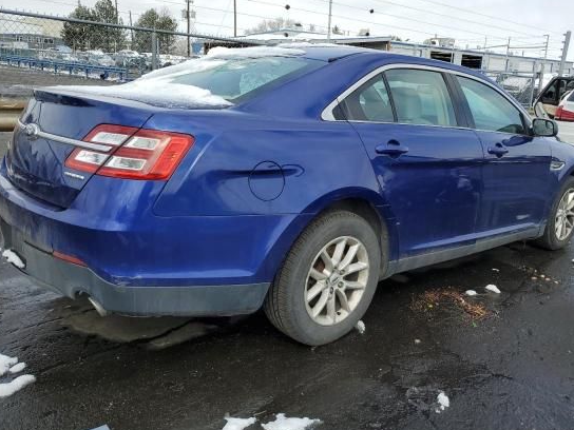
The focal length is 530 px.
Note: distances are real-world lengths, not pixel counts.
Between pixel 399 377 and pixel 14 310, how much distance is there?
231 centimetres

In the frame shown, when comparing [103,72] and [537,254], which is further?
[103,72]

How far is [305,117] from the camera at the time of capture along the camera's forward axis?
8.99ft

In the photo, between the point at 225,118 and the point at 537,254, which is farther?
the point at 537,254

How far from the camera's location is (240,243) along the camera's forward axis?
246cm

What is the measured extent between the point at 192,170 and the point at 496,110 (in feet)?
9.13

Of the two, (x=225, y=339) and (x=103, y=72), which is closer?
(x=225, y=339)

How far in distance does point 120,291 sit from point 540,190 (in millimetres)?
3554

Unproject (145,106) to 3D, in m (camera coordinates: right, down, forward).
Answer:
(-0.63, -0.48, 2.40)

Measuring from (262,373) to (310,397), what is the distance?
0.31 meters

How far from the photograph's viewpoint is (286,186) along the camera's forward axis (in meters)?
2.55

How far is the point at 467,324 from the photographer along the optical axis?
3408 millimetres

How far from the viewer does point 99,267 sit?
229 cm

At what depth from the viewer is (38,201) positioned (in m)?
2.55

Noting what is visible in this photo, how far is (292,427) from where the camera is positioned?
2313 millimetres

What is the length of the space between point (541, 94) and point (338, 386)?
1084 centimetres

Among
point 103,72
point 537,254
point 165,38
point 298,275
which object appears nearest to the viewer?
point 298,275

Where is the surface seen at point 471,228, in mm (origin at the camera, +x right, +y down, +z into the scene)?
(1298, 93, 3717)

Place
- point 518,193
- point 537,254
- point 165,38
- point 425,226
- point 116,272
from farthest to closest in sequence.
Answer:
1. point 165,38
2. point 537,254
3. point 518,193
4. point 425,226
5. point 116,272

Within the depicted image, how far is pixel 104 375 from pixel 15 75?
1053 cm

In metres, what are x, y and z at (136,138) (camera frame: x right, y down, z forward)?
(-0.64, -0.32, 2.29)

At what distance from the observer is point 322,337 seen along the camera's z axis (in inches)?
116

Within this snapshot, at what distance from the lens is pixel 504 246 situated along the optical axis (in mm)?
5146
